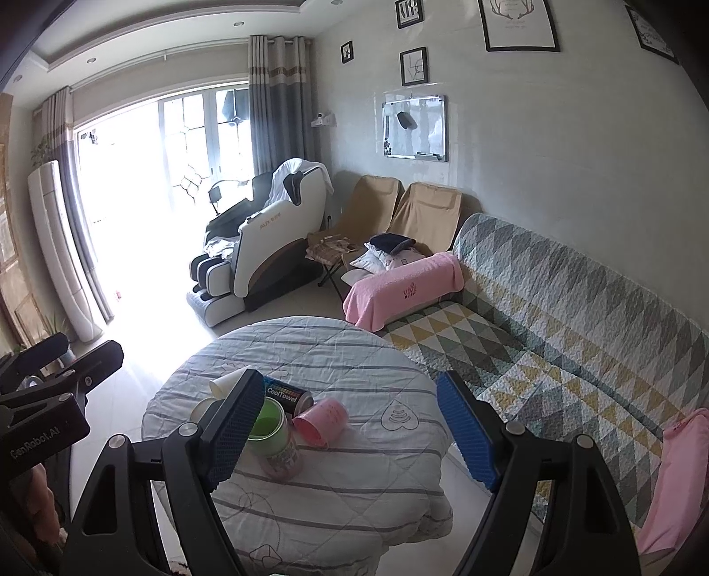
Estimate the camera's range to the surface at (x=454, y=511). I need it in m. Digits only. 0.79
Would you say the pink plastic cup seen at (x=321, y=421) sits under 0.76 m away from the camera? Yep
Distance from camera to the surface at (x=161, y=265) minus distance to the surface at (x=211, y=287): what is it in m? Digits only. 0.68
how much further is the surface at (x=318, y=147) than the surface at (x=171, y=207) from the cam
I need it in m. Digits only. 0.35
How far does the surface at (x=337, y=138) lie from the point of view of this shot in m? Digits only. 2.26
Along the viewing direction, how far away is the surface at (x=340, y=177) in m? Digits only. 2.46
